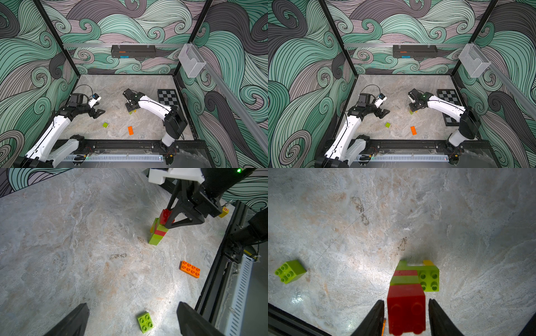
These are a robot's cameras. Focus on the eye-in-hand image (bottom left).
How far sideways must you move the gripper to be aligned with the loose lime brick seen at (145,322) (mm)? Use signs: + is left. -35
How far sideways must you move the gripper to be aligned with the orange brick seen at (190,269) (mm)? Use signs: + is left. -194
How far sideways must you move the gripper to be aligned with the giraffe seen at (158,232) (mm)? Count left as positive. -80
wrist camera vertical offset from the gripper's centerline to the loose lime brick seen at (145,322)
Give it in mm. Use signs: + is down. 170
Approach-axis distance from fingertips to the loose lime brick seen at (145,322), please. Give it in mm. 80
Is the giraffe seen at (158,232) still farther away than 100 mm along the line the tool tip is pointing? yep
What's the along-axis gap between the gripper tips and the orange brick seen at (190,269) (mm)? 197
